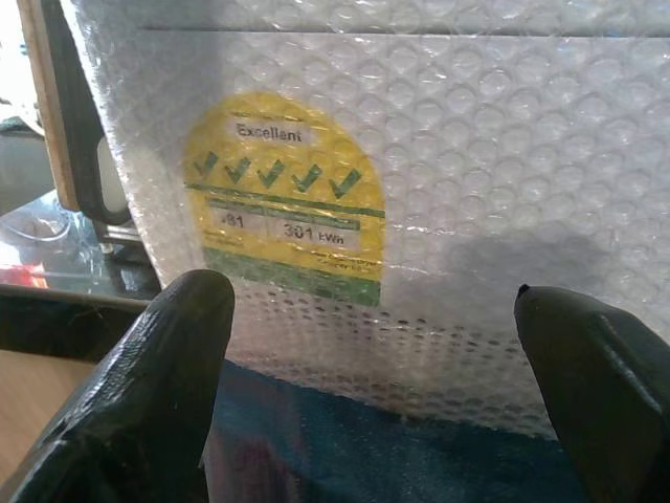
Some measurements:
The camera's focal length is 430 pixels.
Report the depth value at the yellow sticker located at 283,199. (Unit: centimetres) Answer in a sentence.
Along the camera's viewing axis, the yellow sticker located at 283,199 is 16.0cm out.

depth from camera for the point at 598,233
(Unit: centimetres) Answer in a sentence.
The range from the camera to the point at 598,233 is 12.9cm.

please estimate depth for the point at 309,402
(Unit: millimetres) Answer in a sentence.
The z-distance from the camera to the point at 309,402 is 261mm.

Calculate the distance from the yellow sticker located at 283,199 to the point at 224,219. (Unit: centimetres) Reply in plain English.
Straight-line distance, the yellow sticker located at 283,199 to the point at 224,219: 3.1cm.

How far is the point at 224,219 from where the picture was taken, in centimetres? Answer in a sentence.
From the lens, the point at 224,219 is about 17.6cm away.

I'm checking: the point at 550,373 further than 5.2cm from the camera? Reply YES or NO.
YES.

